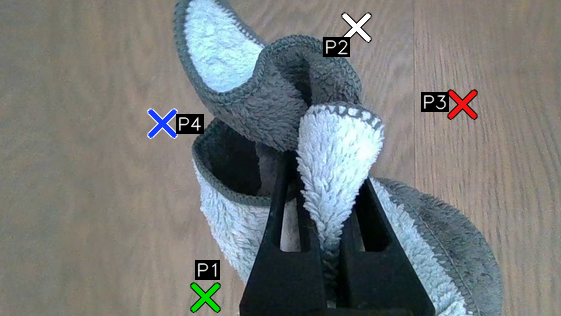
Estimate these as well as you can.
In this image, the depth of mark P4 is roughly two hundred nineteen millimetres.
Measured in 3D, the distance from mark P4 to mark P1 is one hundred twenty-two millimetres.
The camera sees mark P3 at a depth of two hundred twenty-one millimetres.
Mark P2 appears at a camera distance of two hundred twenty-one millimetres.
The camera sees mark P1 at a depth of two hundred twenty-one millimetres.
